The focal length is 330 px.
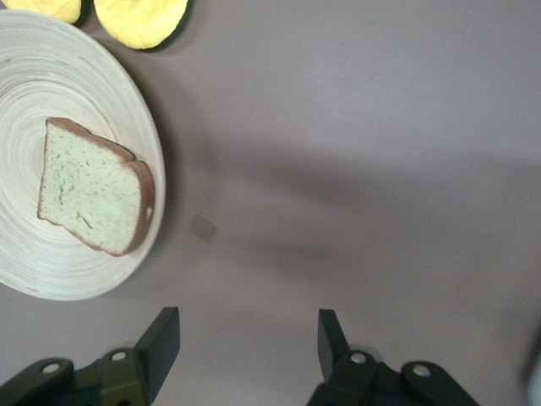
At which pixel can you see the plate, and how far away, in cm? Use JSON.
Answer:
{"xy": [42, 255], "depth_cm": 38.6}

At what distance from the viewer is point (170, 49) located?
325 mm

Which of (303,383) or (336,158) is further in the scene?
(303,383)

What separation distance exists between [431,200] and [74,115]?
0.374 metres

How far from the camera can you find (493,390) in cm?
34.3

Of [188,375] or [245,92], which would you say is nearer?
[245,92]

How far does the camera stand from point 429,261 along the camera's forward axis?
1.068 ft

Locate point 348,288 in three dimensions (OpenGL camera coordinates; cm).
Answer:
(8.1, -9.0, -34.7)

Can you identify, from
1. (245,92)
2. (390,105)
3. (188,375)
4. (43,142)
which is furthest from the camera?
(188,375)

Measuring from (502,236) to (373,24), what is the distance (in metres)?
0.230

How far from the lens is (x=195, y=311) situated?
389 millimetres

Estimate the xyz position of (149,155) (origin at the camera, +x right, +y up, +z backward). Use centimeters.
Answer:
(-11.7, 4.7, -31.0)

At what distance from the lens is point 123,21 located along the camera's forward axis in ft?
1.004

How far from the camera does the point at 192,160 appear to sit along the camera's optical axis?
1.140 ft

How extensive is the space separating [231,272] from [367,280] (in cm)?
14.8

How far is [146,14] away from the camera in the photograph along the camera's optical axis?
30.1 centimetres

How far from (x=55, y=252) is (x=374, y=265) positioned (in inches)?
14.32

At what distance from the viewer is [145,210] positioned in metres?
0.308
